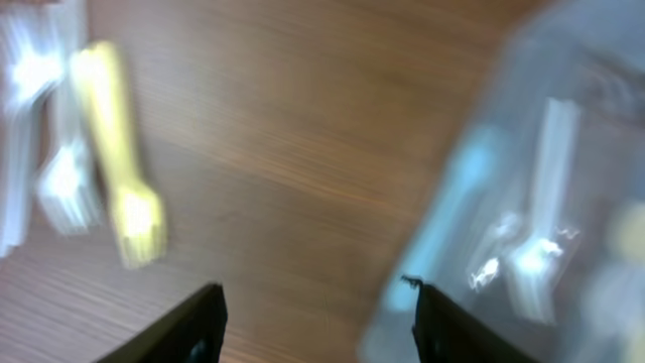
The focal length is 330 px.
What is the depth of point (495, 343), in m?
0.06
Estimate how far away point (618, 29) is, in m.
0.24
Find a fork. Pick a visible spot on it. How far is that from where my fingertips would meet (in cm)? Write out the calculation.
Where the fingertips would meet: pixel (320, 298), depth ~ 9.5 cm
Fork: pixel (137, 213), depth ~ 23.7 cm
Forward = object depth - fingertip depth = 23.7 - 9.5 = 14.2 cm
Right of the fingertips ~ -13.4 cm
Down from the fingertips ~ -1.1 cm
Total distance = sqrt(forward**2 + right**2 + down**2) = sqrt(14.2**2 + (-13.4)**2 + (-1.1)**2) = 19.6 cm
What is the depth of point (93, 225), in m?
0.24
